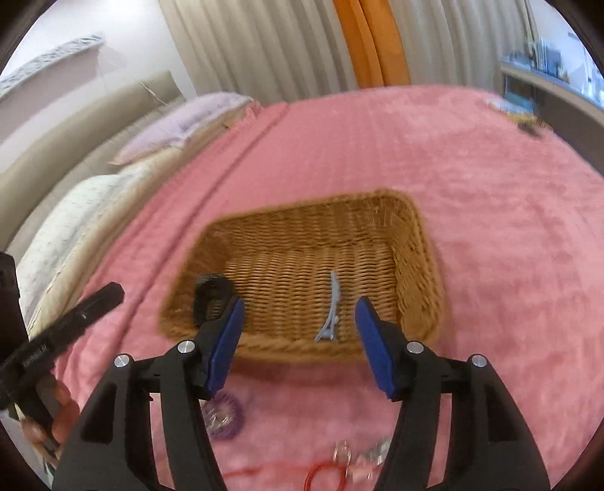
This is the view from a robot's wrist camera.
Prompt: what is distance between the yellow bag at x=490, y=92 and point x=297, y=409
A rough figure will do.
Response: This image doesn't seem to have a yellow bag in it.

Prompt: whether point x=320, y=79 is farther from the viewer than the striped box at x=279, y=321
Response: I can't spot any striped box.

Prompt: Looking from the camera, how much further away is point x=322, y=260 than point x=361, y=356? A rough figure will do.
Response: 14 cm

